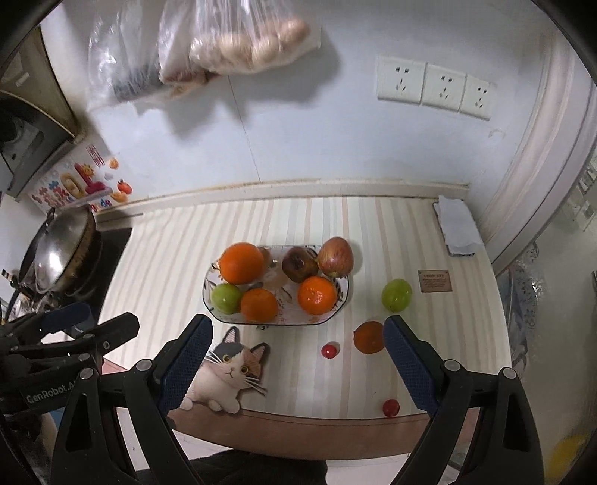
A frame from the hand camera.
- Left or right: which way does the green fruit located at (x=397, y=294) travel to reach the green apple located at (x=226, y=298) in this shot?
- Left.
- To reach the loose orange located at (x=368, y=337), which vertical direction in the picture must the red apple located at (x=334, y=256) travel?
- Down.
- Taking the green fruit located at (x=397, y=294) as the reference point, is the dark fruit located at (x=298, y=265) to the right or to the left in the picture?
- Left.
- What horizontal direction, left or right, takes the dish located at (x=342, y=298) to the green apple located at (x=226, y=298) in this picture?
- Left.
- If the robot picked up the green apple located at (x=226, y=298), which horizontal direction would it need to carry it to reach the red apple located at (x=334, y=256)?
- Right.
